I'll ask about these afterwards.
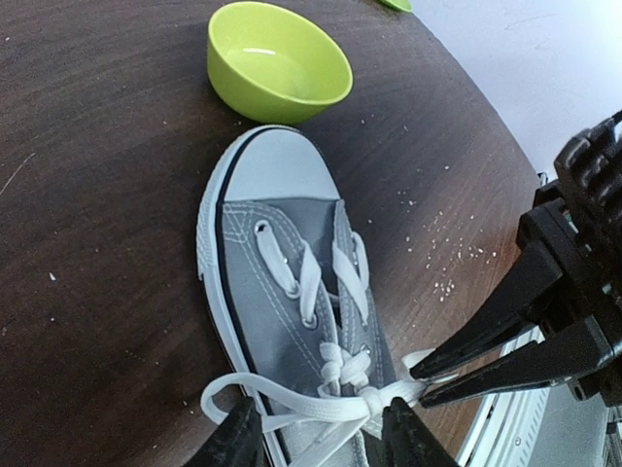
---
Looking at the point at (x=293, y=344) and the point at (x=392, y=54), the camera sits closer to the point at (x=293, y=344).
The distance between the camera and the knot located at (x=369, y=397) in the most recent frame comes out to 12.1 cm.
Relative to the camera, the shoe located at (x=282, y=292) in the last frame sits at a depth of 15.2 cm.
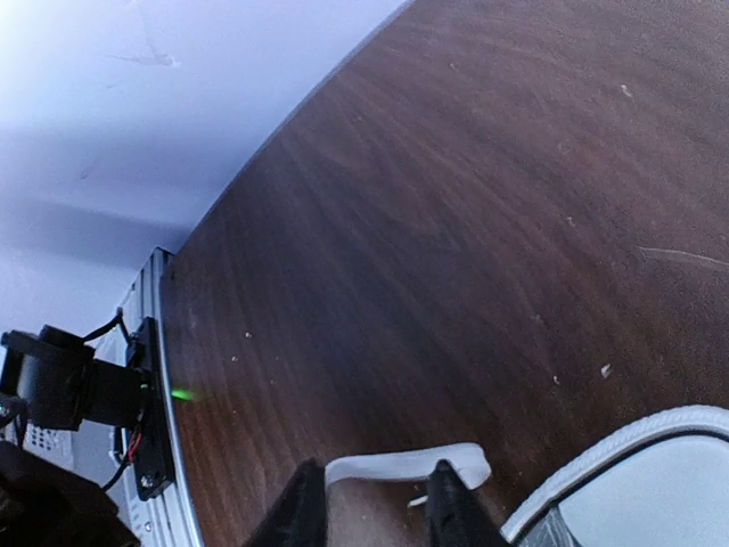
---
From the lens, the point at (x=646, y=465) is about 9.0 cm away.
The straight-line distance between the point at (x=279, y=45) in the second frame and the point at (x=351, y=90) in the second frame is 12.3 cm.
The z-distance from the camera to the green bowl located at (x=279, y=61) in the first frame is 24.5 cm.
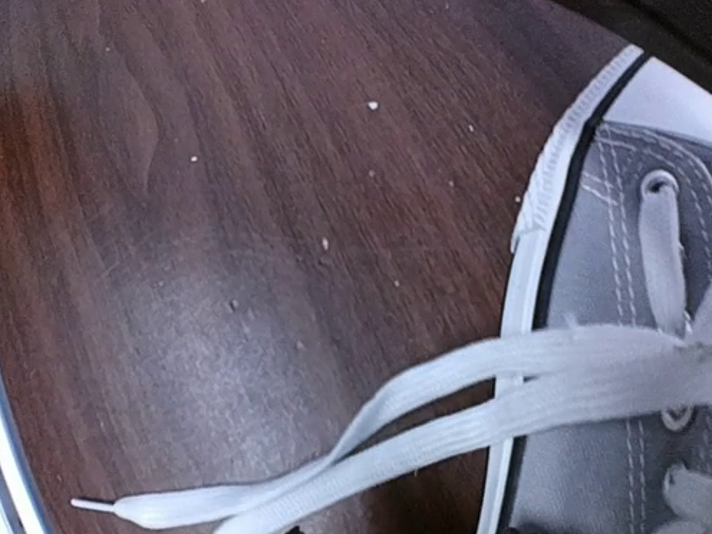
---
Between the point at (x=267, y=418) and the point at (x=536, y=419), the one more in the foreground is the point at (x=536, y=419).
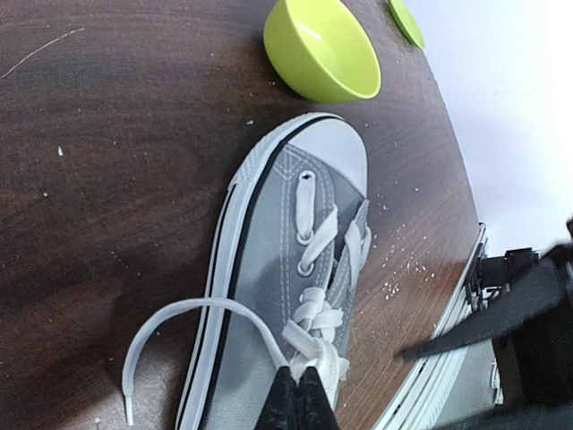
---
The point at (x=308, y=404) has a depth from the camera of 7.0 cm.
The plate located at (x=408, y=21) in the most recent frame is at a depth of 52.0 cm.
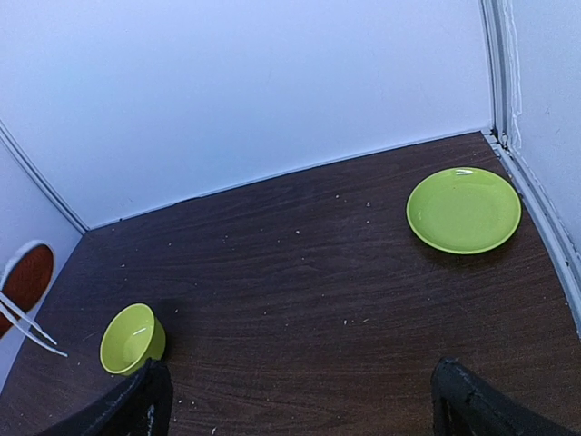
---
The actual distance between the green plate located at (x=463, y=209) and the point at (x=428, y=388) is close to 21.9 cm.
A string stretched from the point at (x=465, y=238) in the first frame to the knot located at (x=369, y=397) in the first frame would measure 25.3 cm.
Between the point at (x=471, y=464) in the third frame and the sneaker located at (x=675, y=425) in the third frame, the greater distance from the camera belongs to the point at (x=471, y=464) in the third frame.
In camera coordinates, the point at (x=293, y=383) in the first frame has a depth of 14.1 cm.
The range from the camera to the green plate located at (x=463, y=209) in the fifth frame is 34.7 cm.
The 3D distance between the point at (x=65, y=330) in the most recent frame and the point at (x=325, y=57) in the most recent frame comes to 74.6 cm.
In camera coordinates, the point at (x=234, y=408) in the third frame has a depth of 13.4 cm.
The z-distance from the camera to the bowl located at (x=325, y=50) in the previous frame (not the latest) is 24.7 cm.
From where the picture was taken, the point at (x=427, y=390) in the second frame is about 17.7 cm away.
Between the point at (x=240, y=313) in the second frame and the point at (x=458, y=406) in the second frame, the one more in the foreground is the point at (x=458, y=406) in the second frame.
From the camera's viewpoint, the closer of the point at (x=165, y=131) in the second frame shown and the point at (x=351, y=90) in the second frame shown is the point at (x=351, y=90) in the second frame shown.
